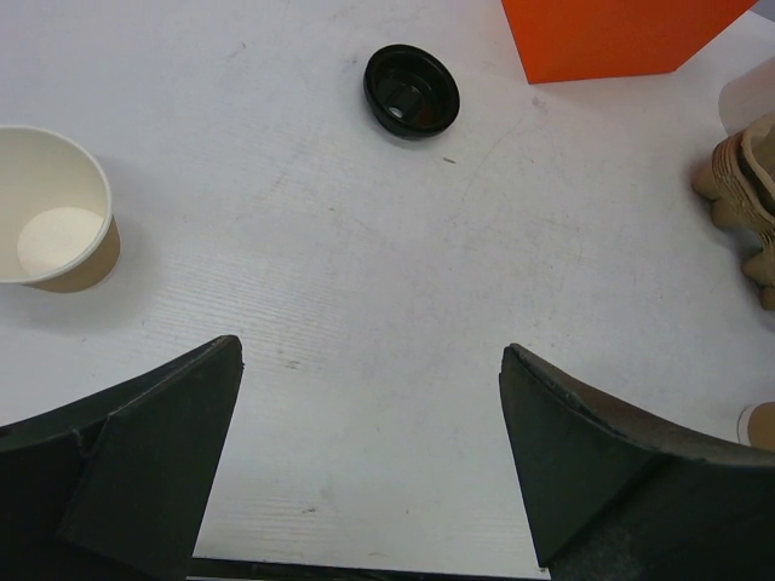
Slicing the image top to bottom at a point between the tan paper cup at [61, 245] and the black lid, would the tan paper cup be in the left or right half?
left
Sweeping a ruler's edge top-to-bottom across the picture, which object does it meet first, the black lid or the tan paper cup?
the black lid
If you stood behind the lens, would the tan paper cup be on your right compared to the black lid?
no
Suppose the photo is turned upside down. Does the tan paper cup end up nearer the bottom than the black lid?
no
